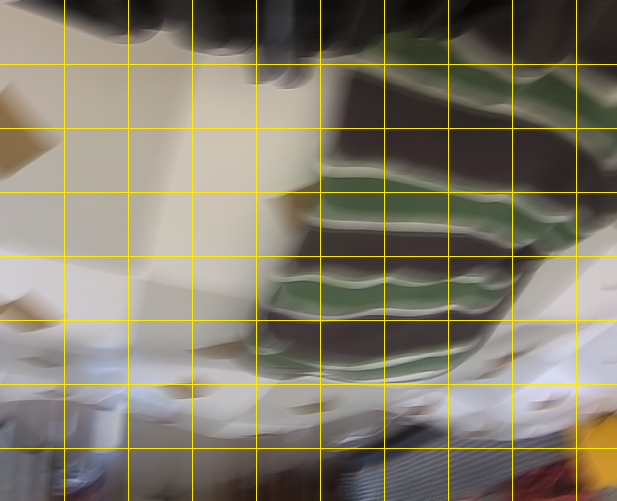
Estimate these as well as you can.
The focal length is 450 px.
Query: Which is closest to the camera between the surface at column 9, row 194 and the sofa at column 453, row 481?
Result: The surface at column 9, row 194
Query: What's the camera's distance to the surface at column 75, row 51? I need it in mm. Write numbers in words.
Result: One hundred fifty millimetres
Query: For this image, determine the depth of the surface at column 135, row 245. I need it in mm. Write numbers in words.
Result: Two hundred fifty-two millimetres
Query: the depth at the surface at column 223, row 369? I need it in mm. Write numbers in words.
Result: Four hundred seventy-four millimetres
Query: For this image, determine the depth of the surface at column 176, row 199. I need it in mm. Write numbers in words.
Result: Two hundred twenty-six millimetres
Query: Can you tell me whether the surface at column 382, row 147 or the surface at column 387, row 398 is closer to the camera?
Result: The surface at column 382, row 147
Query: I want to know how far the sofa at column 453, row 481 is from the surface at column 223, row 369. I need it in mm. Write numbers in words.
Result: One thousand three hundred sixty-five millimetres
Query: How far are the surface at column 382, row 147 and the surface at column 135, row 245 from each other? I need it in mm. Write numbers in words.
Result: One hundred fifty-four millimetres
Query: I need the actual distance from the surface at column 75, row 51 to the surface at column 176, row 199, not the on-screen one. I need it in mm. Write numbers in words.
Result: Ninety-five millimetres
